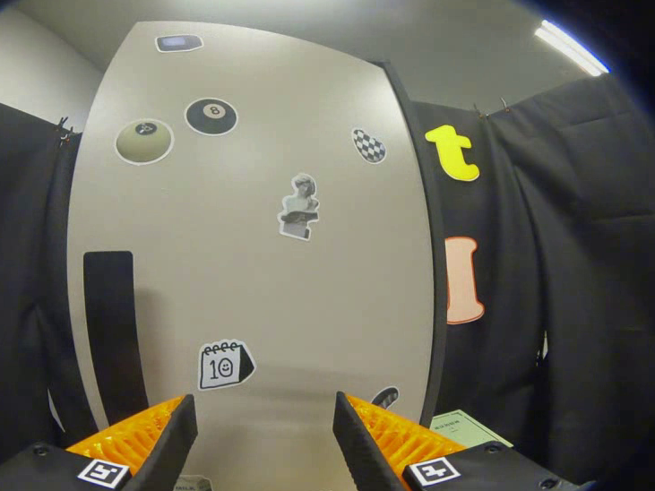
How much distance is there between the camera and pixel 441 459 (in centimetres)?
6.5

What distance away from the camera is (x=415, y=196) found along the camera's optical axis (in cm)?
31.2

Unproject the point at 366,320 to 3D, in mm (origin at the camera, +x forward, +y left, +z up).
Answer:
(257, -39, -78)

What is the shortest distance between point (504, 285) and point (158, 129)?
1000 mm

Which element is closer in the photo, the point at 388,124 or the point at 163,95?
the point at 163,95

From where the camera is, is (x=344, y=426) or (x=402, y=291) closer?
(x=344, y=426)

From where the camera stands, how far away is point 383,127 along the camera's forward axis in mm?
313

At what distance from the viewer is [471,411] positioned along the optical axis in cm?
73.6

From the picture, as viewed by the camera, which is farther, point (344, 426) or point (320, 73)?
point (320, 73)

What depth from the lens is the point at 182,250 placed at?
0.607 feet

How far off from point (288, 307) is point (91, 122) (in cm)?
25.3

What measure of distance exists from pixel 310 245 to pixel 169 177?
13.0 cm

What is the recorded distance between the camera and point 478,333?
0.794 meters

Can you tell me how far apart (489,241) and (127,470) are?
102.9 centimetres

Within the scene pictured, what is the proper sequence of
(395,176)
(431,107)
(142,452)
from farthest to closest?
(431,107)
(395,176)
(142,452)

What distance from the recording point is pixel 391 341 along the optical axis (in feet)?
0.880

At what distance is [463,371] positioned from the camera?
0.765 m

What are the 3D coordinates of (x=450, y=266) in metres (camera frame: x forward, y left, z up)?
(0.828, -0.385, -0.061)

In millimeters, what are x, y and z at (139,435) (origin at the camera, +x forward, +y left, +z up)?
(72, 73, -88)

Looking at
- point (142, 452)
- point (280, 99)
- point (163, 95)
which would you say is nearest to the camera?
point (142, 452)

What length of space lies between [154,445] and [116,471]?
1.11 inches

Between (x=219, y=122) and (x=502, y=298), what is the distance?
95.4 cm

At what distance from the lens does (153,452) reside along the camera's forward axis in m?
0.062
